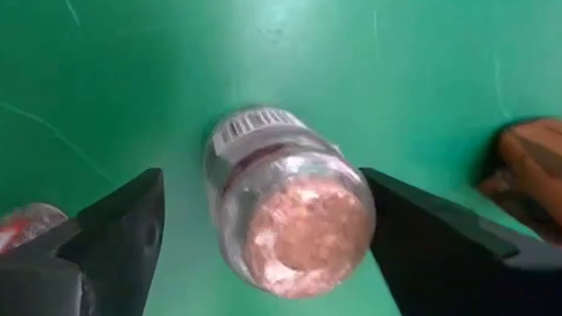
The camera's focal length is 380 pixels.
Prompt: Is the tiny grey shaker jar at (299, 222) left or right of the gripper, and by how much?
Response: Right 0.5 cm.

